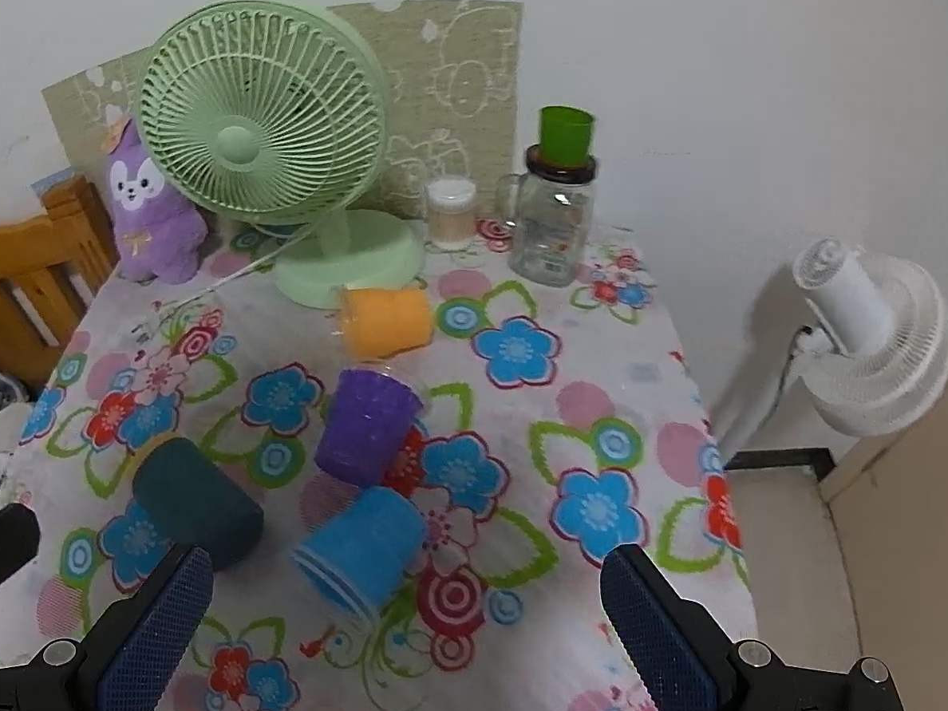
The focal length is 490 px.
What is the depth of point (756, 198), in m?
0.516
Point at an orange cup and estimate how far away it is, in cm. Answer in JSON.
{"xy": [380, 324], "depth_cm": 41.1}
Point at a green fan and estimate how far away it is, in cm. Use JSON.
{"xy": [260, 108], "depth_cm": 29.1}
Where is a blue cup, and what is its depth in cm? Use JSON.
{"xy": [358, 554], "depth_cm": 28.4}
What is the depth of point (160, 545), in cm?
36.0
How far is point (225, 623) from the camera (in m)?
0.320
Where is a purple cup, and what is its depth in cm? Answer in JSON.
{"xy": [371, 410], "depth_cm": 35.1}
